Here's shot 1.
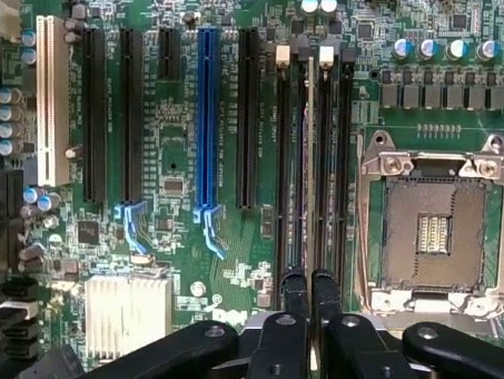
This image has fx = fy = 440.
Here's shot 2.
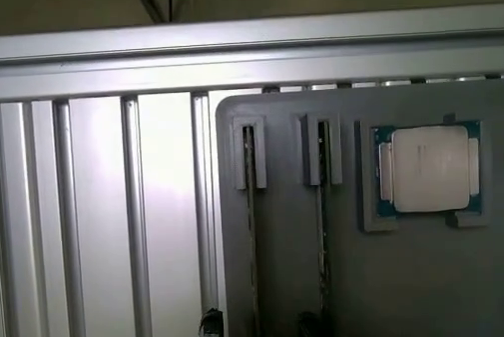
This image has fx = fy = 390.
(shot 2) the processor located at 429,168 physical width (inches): 2.0
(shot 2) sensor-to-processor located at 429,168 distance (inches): 7.6
